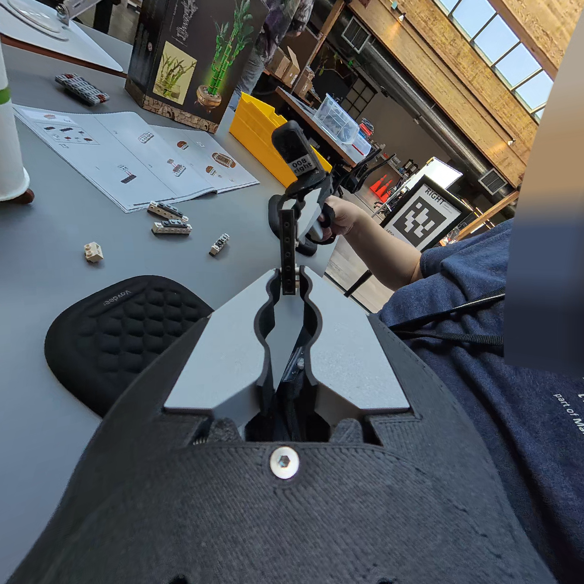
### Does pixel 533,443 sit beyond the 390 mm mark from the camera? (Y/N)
N

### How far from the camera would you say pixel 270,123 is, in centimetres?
About 65.5 cm from the camera.

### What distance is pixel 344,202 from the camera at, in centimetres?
It's about 41.2 cm away.

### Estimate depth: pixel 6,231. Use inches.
Approximately 8.0 in.

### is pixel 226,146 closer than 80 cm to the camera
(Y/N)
Y

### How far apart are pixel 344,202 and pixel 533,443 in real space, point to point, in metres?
Roughly 0.361 m.

